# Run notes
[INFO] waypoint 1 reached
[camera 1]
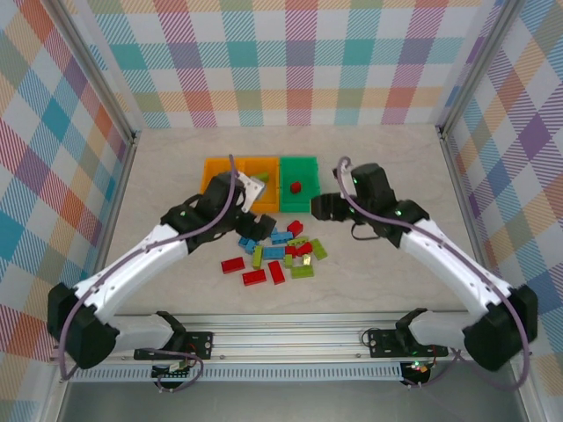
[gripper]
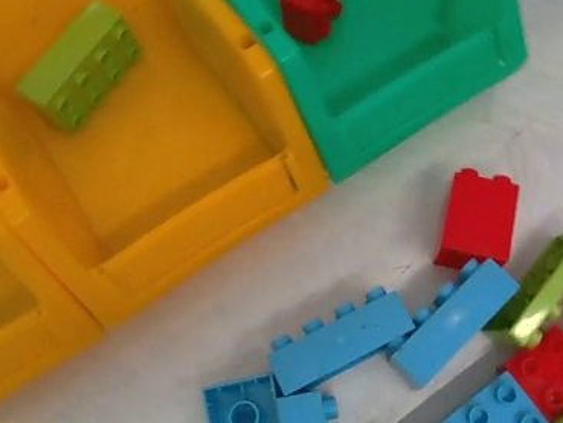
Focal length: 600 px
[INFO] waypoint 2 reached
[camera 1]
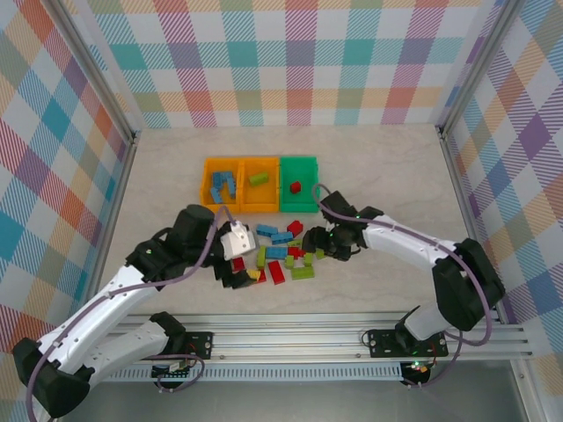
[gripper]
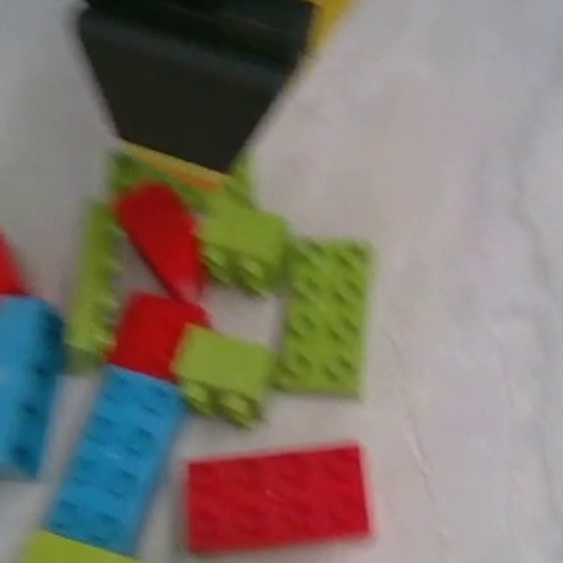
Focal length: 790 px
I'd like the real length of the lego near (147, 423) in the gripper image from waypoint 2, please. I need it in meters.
about 0.061 m

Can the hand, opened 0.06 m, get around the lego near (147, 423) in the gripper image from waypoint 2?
yes

